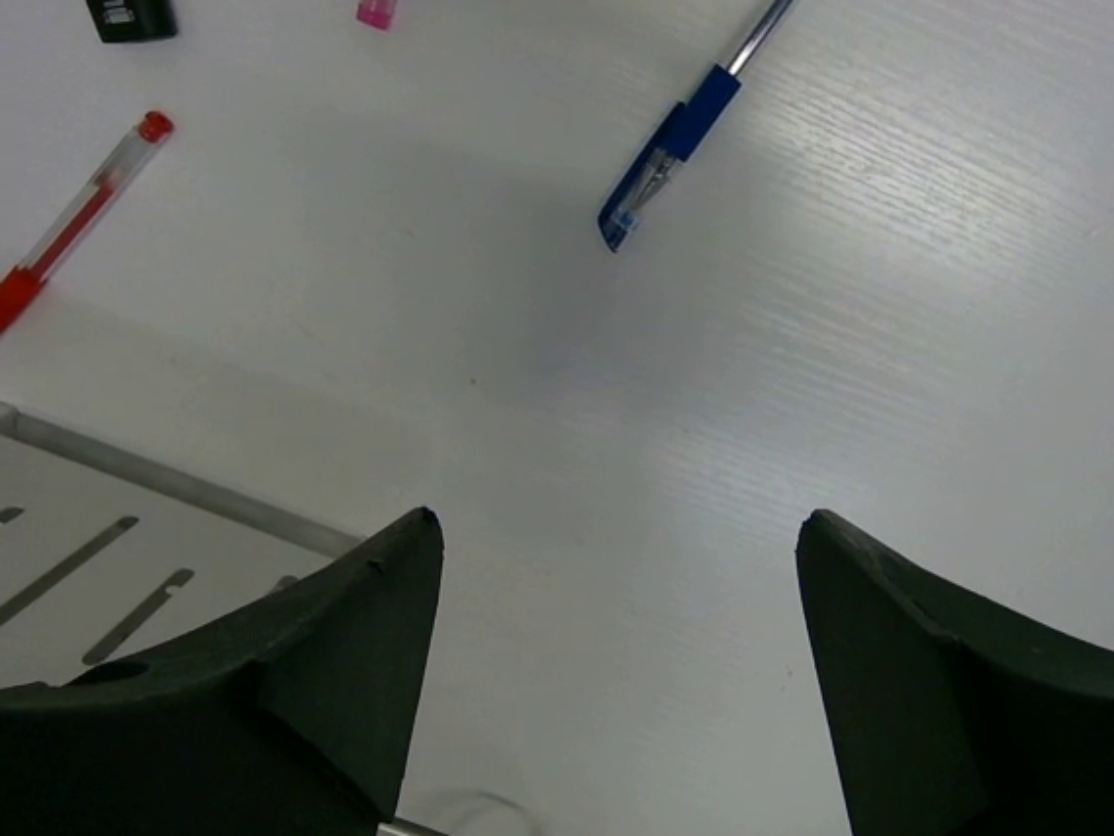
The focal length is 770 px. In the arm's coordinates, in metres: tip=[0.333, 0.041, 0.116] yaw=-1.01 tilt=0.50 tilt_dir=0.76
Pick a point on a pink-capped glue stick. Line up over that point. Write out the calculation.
Pink-capped glue stick: at (380, 16)
Going straight down, the gripper lands at: (662, 338)
Offset right in the image ~ -0.087 m
Offset up in the image ~ 0.103 m
Image right, in the arm's axes = (cos(yaw), sin(yaw)) = (cos(-1.01), sin(-1.01)) = (0.532, -0.847)
Image up, in the arm's axes = (-sin(yaw), cos(yaw)) = (0.847, 0.532)
Move = offset right * image right + offset up * image up = -0.087 * (0.532, -0.847) + 0.103 * (0.847, 0.532) = (0.041, 0.128) m
New position = tip + move = (0.333, 0.041) + (0.041, 0.128) = (0.374, 0.169) m
Length of the move = sqrt(0.041**2 + 0.128**2) = 0.134 m
Lined up before moving (within 0.02 m)? 0.134 >= 0.02, so no
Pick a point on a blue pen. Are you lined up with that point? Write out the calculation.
Blue pen: at (694, 118)
Going straight down, the gripper lands at: (662, 338)
Offset right in the image ~ 0.009 m
Offset up in the image ~ 0.073 m
Image right, in the arm's axes = (cos(yaw), sin(yaw)) = (cos(-1.01), sin(-1.01)) = (0.532, -0.847)
Image up, in the arm's axes = (-sin(yaw), cos(yaw)) = (0.847, 0.532)
Move = offset right * image right + offset up * image up = 0.009 * (0.532, -0.847) + 0.073 * (0.847, 0.532) = (0.067, 0.031) m
New position = tip + move = (0.333, 0.041) + (0.067, 0.031) = (0.400, 0.072) m
Length of the move = sqrt(0.067**2 + 0.031**2) = 0.074 m
Lined up (within 0.02 m)? 0.074 >= 0.02, so no
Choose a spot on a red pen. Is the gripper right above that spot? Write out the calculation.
Red pen: at (24, 280)
Going straight down, the gripper lands at: (662, 338)
Offset right in the image ~ -0.235 m
Offset up in the image ~ 0.019 m
Image right, in the arm's axes = (cos(yaw), sin(yaw)) = (cos(-1.01), sin(-1.01)) = (0.532, -0.847)
Image up, in the arm's axes = (-sin(yaw), cos(yaw)) = (0.847, 0.532)
Move = offset right * image right + offset up * image up = -0.235 * (0.532, -0.847) + 0.019 * (0.847, 0.532) = (-0.109, 0.209) m
New position = tip + move = (0.333, 0.041) + (-0.109, 0.209) = (0.224, 0.250) m
Length of the move = sqrt((-0.109)**2 + 0.209**2) = 0.236 m
Lined up (within 0.02 m)? 0.236 >= 0.02, so no
